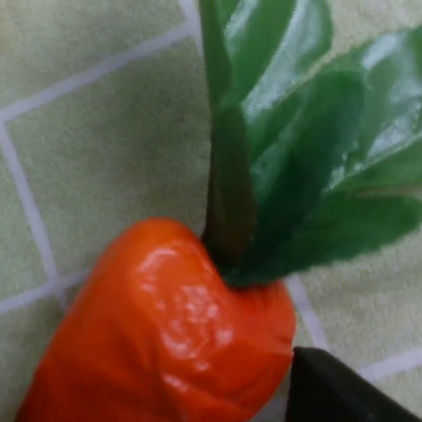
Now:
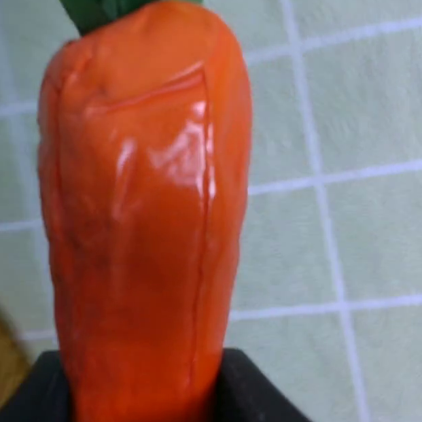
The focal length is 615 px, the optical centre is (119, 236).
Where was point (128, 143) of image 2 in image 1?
moved
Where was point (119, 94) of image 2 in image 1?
moved
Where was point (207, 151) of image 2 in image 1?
moved
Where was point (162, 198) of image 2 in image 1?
moved
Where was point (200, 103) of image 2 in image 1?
moved
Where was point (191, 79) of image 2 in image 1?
moved
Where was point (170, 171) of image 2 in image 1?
moved
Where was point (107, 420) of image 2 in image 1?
moved
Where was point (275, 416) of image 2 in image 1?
on the gripper
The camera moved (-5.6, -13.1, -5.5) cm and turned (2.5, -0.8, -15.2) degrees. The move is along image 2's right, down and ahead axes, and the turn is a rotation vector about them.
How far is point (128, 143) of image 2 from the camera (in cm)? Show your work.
Same point in image 1: it moved, so can't triangulate
Depth ≈ 7.7 cm
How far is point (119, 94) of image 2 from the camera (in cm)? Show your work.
Same point in image 1: it moved, so can't triangulate
Depth ≈ 7.8 cm
